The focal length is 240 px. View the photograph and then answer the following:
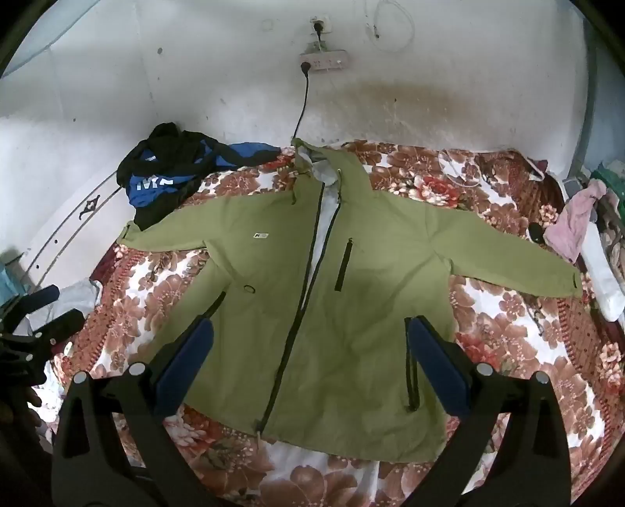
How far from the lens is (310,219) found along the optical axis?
2.355 feet

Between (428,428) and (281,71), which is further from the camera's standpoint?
(281,71)

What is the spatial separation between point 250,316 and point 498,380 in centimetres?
50.5

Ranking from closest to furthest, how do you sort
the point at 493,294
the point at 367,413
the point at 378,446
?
the point at 378,446
the point at 367,413
the point at 493,294

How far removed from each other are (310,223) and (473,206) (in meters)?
0.555

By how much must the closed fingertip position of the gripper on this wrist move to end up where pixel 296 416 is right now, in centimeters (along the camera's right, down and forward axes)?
(-2.8, 25.0, 21.8)

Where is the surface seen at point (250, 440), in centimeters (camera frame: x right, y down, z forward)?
(-11.0, 33.6, 31.9)

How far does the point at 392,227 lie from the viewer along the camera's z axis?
0.650 m

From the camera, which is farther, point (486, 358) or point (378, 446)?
point (486, 358)

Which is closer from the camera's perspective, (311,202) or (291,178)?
(311,202)

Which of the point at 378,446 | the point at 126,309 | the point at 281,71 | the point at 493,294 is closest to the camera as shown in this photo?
the point at 378,446

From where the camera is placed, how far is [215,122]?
0.995m

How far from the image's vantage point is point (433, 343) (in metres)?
0.083

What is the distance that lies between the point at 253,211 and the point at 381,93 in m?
0.653

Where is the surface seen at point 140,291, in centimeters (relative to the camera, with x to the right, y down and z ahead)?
(-55.0, 12.2, 61.4)

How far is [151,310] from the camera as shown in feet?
1.822

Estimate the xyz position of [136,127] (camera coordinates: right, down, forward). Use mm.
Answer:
(-948, -677, 894)

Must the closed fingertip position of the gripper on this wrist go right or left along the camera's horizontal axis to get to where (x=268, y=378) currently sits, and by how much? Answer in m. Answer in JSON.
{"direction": "left", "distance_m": 0.083}

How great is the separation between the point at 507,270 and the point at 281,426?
2.125 feet

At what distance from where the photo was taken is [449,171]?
75.2cm

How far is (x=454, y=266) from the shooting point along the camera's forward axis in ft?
1.684

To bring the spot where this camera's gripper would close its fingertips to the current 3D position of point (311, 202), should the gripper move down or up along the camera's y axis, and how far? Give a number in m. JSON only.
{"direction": "up", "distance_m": 0.199}

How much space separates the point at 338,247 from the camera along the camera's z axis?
0.629 m

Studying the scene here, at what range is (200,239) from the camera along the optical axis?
0.716 meters

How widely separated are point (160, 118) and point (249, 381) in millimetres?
1428

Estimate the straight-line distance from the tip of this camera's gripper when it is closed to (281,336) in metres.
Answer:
0.371

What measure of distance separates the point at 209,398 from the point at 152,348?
8.81 inches
